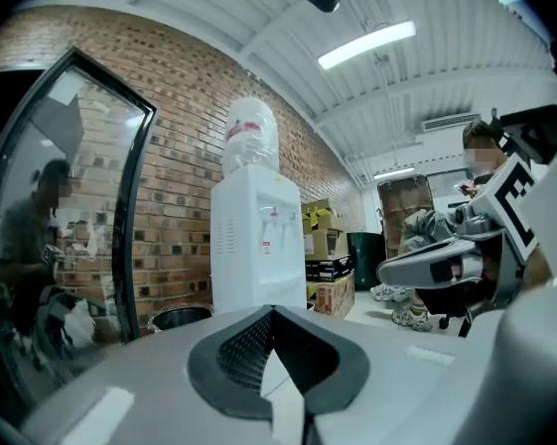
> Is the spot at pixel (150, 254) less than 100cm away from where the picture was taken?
Yes
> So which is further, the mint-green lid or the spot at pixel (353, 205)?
This photo doesn't show any mint-green lid.
